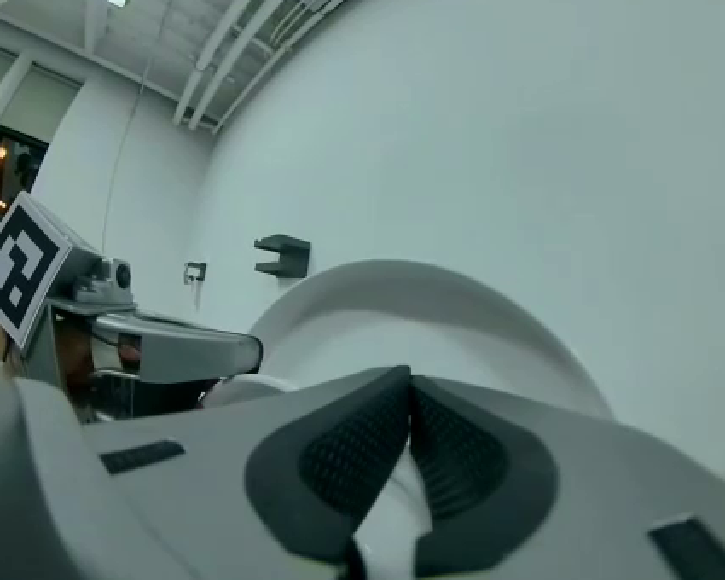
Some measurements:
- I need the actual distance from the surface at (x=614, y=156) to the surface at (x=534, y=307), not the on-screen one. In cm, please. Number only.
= 24.6
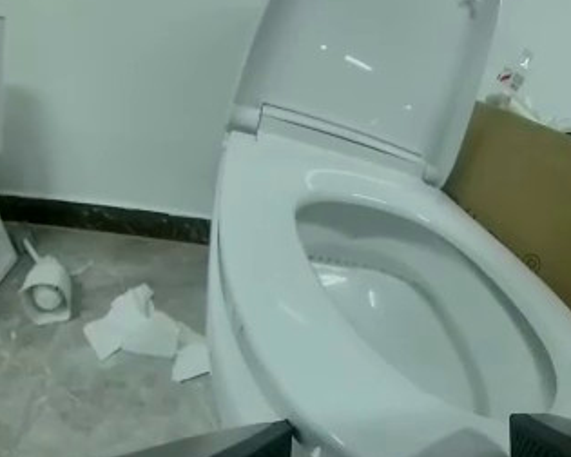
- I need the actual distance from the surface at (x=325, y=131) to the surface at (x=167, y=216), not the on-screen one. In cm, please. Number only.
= 60.6
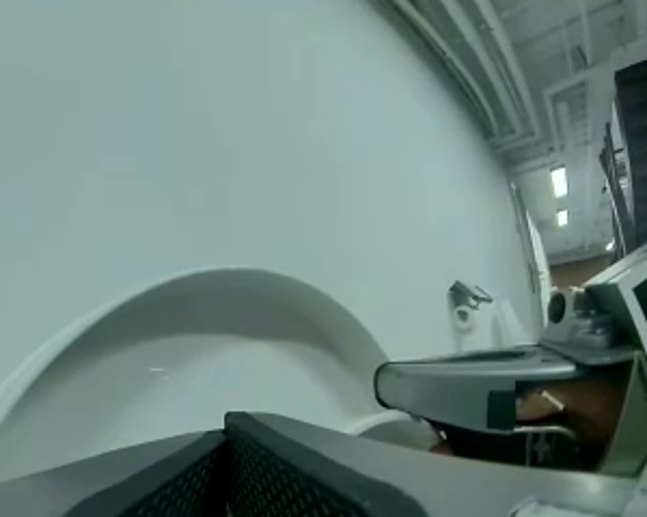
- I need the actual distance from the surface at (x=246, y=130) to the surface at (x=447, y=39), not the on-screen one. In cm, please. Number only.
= 201.7
